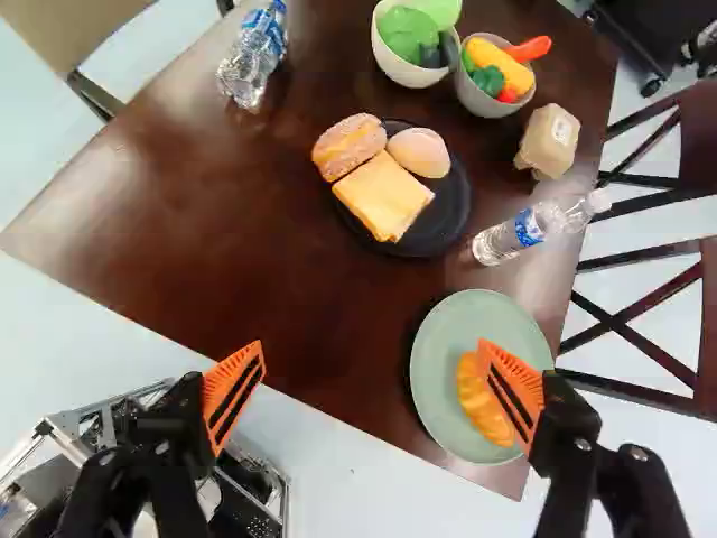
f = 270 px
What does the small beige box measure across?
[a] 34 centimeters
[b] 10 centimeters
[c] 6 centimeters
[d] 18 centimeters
[b]
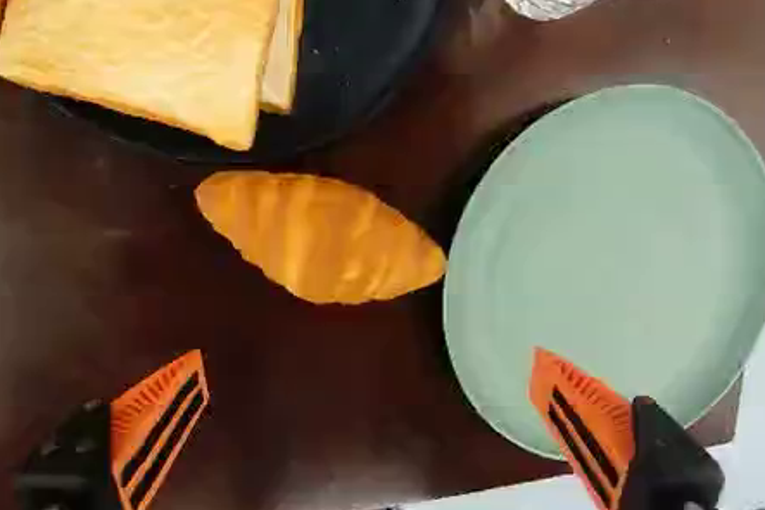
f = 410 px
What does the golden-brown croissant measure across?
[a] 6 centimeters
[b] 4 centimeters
[a]
